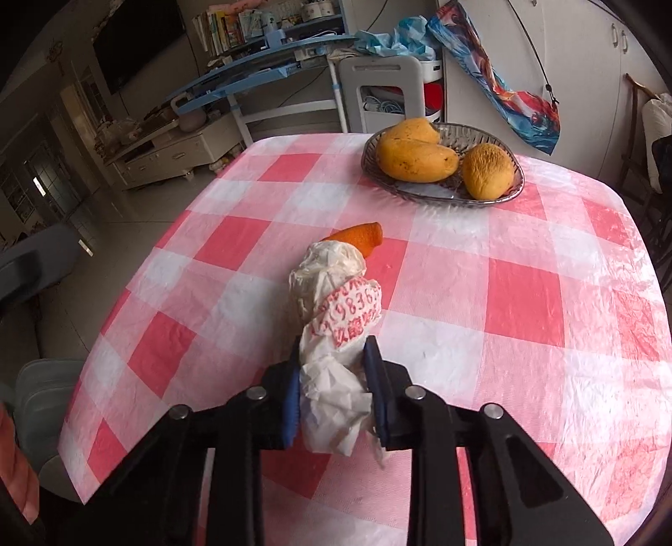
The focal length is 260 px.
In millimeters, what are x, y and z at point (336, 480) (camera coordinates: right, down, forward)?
(0, 88, 90)

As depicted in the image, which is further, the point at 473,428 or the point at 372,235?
the point at 372,235

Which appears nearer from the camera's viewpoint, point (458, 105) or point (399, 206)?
point (399, 206)

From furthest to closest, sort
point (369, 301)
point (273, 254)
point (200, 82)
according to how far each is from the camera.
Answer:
point (200, 82), point (273, 254), point (369, 301)

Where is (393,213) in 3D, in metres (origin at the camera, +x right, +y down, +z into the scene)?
(0.042, -0.050, 0.182)

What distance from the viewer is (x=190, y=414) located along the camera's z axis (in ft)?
0.212

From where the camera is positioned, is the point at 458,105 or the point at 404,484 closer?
the point at 404,484

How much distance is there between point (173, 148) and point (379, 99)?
117.6 cm

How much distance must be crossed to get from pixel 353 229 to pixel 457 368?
99 millimetres

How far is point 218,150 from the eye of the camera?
1169 millimetres

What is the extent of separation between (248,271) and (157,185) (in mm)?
2064

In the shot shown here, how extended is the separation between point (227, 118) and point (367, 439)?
59.99 inches

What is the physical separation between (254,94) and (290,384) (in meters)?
1.537

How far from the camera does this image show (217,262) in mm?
188

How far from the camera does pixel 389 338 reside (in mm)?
129

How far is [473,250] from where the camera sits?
0.493 feet

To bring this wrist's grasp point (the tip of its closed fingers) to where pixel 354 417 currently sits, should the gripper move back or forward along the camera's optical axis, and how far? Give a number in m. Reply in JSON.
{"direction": "back", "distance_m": 0.046}

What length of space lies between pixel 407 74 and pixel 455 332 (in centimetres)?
91.7

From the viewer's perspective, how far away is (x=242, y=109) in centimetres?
117.7

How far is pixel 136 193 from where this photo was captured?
165.8 cm

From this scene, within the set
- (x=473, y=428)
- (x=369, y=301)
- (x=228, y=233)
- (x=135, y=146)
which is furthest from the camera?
(x=135, y=146)

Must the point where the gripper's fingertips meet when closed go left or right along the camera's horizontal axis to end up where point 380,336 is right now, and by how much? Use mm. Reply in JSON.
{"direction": "right", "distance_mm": 22}

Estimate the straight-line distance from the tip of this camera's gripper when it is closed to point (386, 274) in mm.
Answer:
56

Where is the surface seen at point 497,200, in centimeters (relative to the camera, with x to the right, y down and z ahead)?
(11.8, -5.9, 15.5)

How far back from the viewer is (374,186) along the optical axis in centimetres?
20.3

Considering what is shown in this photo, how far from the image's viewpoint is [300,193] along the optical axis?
0.714 feet

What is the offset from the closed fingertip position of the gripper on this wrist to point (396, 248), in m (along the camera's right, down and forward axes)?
(0.038, -0.058, 0.034)
